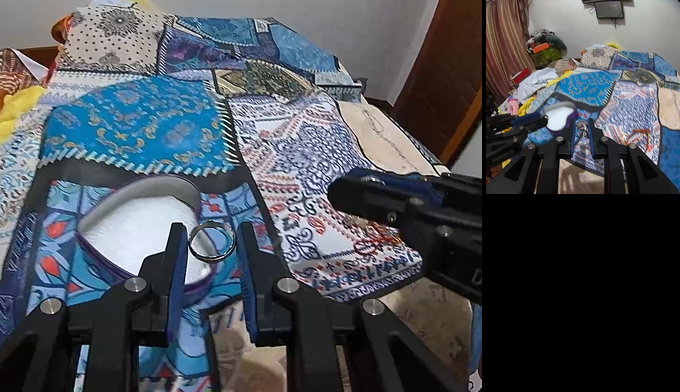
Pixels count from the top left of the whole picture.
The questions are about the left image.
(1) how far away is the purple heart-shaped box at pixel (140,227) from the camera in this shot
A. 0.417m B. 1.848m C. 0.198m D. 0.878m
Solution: C. 0.198m
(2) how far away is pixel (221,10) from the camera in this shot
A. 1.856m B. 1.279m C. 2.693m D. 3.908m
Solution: B. 1.279m
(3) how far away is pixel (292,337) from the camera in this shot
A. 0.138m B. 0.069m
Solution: B. 0.069m
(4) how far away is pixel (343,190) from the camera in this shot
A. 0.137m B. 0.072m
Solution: A. 0.137m
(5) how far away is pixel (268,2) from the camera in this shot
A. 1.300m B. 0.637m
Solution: A. 1.300m
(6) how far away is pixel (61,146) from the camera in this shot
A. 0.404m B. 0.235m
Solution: B. 0.235m
